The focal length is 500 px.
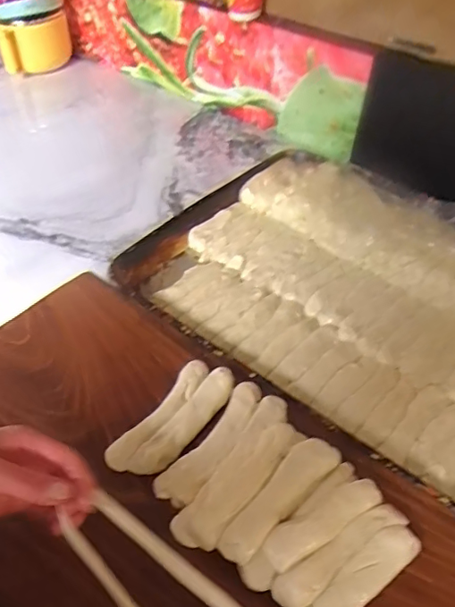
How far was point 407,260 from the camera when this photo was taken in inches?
27.31

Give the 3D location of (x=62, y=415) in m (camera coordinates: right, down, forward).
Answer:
(-0.167, 0.116, 0.478)

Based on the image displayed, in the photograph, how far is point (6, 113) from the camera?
3.537 ft

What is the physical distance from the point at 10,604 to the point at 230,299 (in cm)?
42.8

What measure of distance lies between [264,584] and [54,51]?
124.2 centimetres

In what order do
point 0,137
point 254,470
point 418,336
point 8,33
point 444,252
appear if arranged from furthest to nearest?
point 8,33 → point 0,137 → point 444,252 → point 418,336 → point 254,470

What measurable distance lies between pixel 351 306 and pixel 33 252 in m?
0.45

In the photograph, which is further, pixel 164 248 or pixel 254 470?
pixel 164 248

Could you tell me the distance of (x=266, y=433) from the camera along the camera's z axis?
0.44m

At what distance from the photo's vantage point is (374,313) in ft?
2.10

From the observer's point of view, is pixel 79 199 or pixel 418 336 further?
pixel 79 199

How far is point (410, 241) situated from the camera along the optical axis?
70.1cm

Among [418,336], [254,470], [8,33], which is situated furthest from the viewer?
[8,33]

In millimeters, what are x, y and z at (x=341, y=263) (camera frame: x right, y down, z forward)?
(147, -39, 714)

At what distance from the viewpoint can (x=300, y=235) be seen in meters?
0.75

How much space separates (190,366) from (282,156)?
473 millimetres

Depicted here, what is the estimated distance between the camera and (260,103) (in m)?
1.02

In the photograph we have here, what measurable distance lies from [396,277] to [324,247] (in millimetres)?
104

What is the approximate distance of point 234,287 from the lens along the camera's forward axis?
0.68 metres

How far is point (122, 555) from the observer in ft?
1.18

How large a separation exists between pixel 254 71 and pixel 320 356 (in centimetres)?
61.3

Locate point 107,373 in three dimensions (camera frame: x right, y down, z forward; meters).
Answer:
(-0.128, 0.079, 0.517)

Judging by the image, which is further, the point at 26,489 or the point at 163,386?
the point at 163,386
